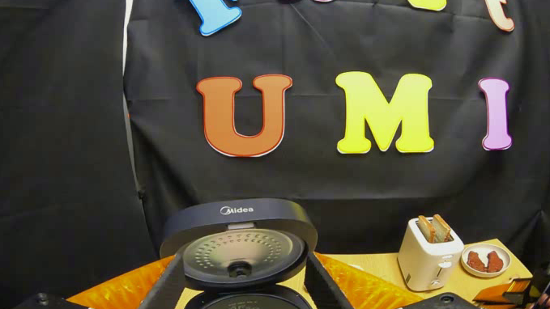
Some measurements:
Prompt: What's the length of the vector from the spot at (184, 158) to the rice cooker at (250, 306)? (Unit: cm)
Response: 60.7cm

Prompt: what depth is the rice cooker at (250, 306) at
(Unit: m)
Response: 0.399m

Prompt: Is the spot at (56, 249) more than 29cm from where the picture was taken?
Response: Yes

